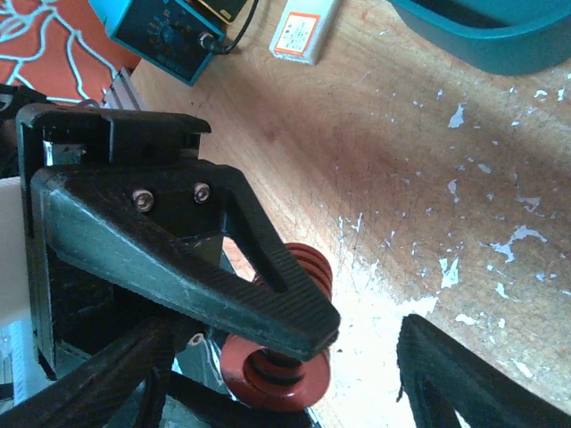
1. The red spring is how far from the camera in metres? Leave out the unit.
0.095
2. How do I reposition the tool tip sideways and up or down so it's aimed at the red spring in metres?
left 0.004, then down 0.012
